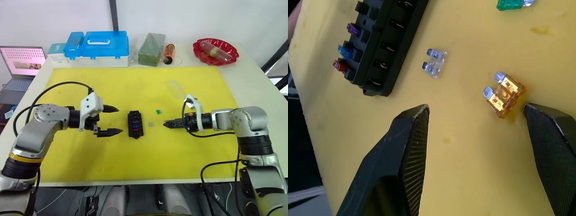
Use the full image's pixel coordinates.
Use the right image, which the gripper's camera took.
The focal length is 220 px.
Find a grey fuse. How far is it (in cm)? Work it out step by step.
Location: (435, 62)
Opposite edges: (430, 73), (438, 50)
Span in pixels = sqrt((438 - 430)^2 + (73 - 50)^2) = 24 px
Physical span ≈ 1.6 cm
Depth = focal length * physical span / span in pixels = 220 * 1.6 / 24 = 14.7 cm
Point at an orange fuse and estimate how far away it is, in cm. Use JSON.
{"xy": [503, 95], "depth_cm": 10.3}
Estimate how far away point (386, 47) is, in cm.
16.0
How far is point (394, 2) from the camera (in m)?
0.15
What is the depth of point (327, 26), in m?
0.32
